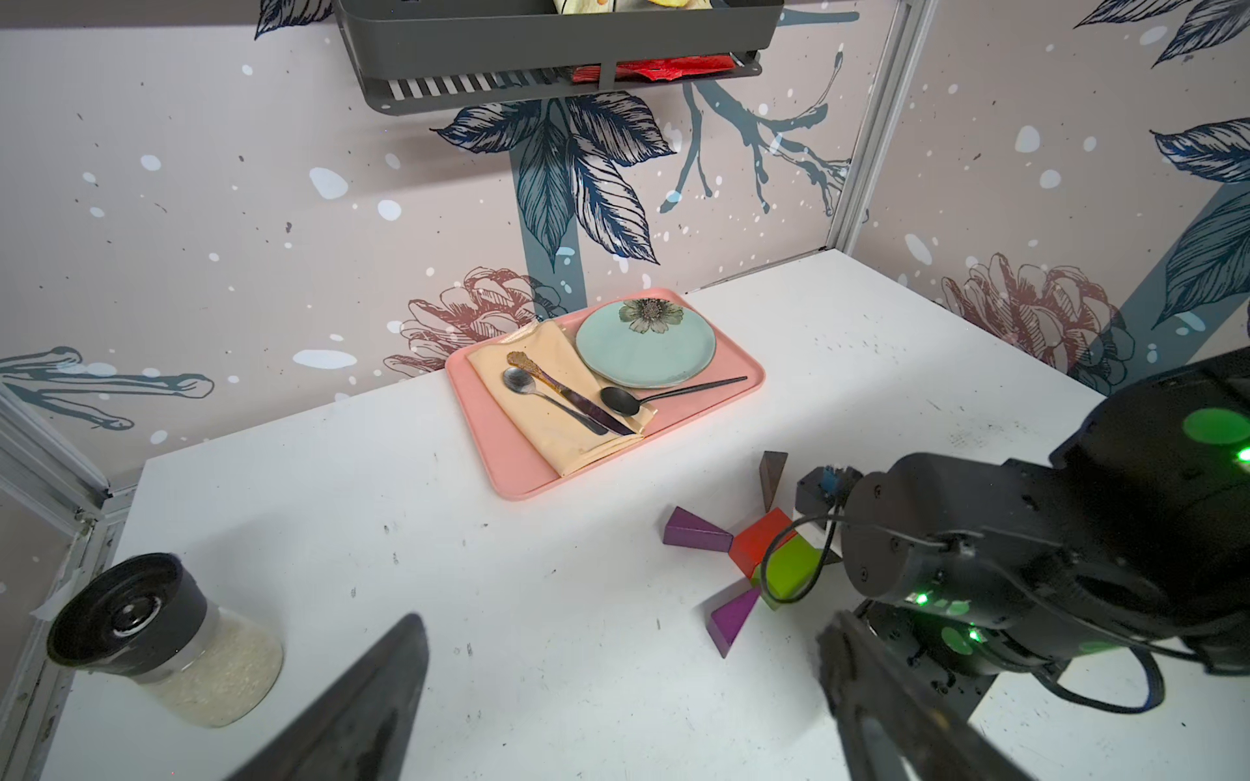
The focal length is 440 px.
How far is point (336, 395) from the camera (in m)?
0.589
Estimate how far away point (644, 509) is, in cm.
45.9
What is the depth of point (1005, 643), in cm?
21.9
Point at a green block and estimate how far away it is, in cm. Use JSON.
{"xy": [796, 560], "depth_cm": 39.0}
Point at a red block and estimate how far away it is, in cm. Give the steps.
Location: (749, 546)
Edges: (737, 565), (778, 508)
Span in pixels = √((778 - 737)² + (565 - 508)²) = 70 px
Actual span ≈ 6.5 cm
Depth = focal length × actual span / span in pixels = 440 × 6.5 / 70 = 40.9 cm
